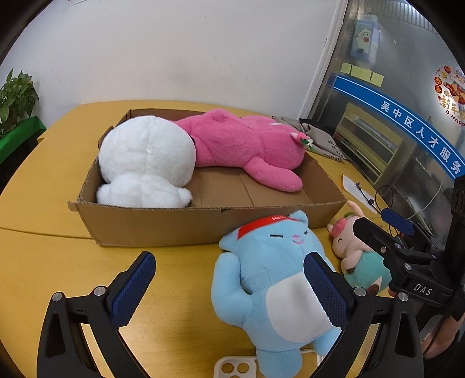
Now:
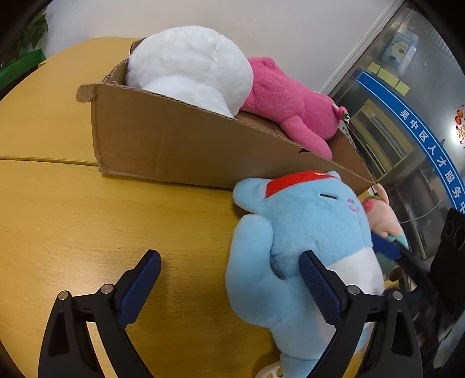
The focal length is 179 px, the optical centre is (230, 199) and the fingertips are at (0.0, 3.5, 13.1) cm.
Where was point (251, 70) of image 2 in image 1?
[189, 141]
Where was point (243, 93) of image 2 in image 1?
[182, 167]
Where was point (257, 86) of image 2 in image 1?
[210, 143]
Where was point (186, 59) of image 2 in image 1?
[129, 159]
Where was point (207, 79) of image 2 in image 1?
[147, 170]
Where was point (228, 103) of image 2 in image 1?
[171, 180]
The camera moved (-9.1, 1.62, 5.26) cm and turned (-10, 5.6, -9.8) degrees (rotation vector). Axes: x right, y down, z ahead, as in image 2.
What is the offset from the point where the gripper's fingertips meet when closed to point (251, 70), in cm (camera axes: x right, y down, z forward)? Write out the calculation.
Same point in image 1: (189, 141)
Lens distortion: too large to triangulate
Depth by eye: about 15.8 cm
Right of the camera: about 2.4 cm
Down from the camera: about -14.1 cm
Offset = (right, down, depth) - fingertips = (2.4, -14.1, 15.8) - (0.0, 3.5, 13.1) = (2.4, -17.6, 2.7) cm
Between the fingers? no
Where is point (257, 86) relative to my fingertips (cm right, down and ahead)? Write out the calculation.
Same point in image 1: (210, 143)
Lens distortion: too large to triangulate
Depth by eye: about 26.2 cm
Right of the camera: about 4.8 cm
Down from the camera: about -19.5 cm
Offset = (right, down, depth) - fingertips = (4.8, -19.5, 26.2) - (0.0, 3.5, 13.1) = (4.8, -23.0, 13.1) cm
Between the fingers? no
